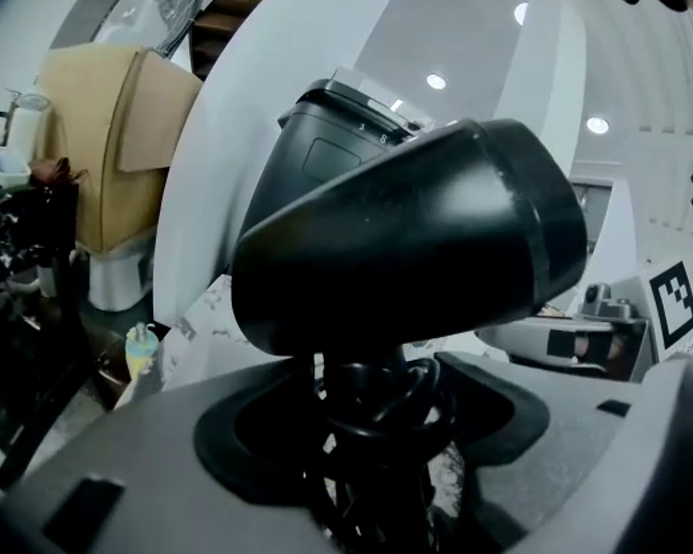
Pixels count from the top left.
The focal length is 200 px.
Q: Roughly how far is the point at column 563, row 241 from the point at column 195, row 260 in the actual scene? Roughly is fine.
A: 82 cm.
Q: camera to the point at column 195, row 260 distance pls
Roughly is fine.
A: 62 cm.
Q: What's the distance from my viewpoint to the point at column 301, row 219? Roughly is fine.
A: 9 cm.
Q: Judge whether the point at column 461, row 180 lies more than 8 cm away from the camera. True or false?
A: False.
